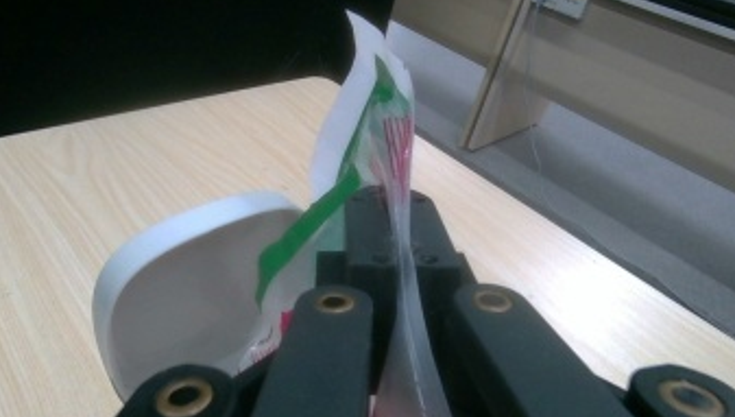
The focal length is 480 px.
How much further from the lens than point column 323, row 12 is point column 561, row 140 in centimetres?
110.5

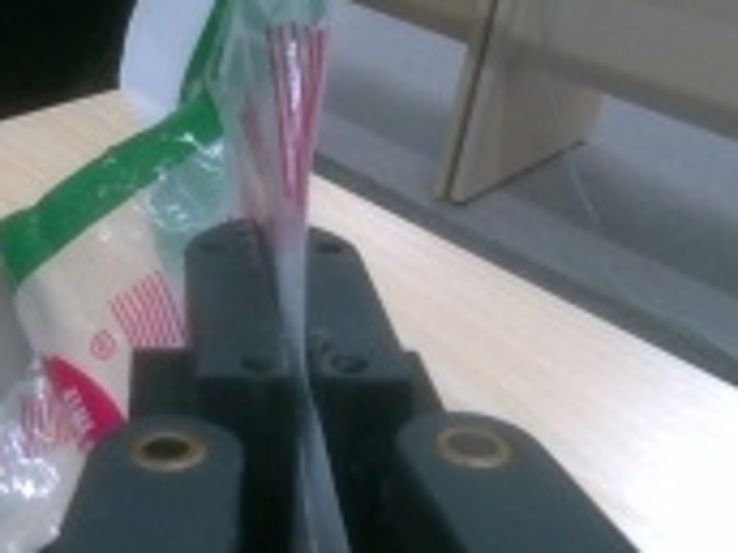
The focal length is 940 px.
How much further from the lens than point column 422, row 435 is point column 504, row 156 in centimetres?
193.4

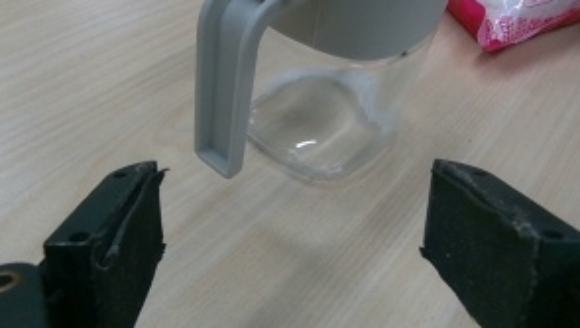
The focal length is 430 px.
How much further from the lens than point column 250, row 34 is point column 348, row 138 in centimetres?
9.9

